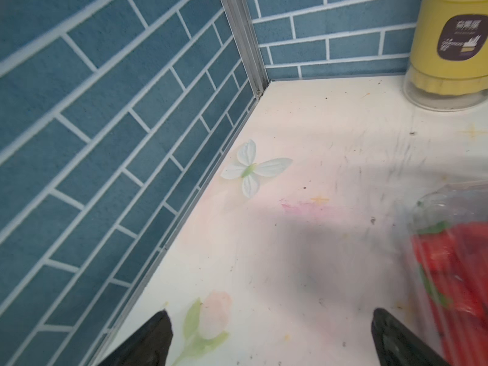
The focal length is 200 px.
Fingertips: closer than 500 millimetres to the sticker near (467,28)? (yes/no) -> Yes.
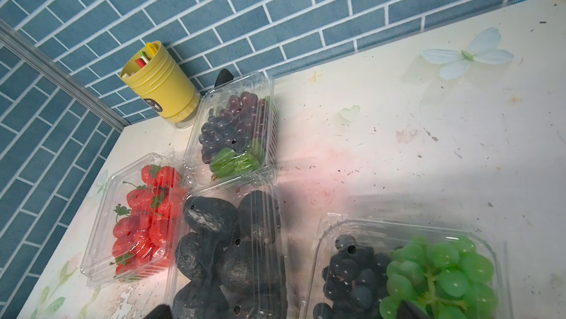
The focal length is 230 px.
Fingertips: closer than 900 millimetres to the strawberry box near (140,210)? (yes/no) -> Yes.
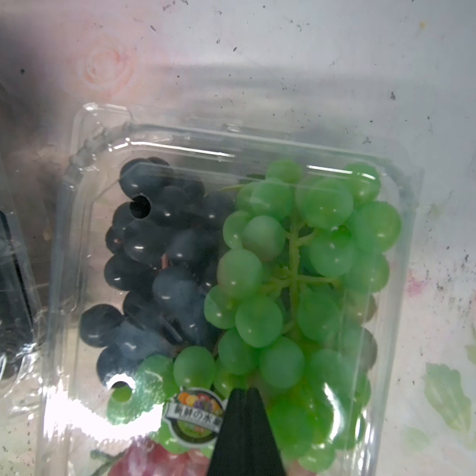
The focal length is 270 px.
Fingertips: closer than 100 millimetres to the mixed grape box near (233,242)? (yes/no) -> Yes.
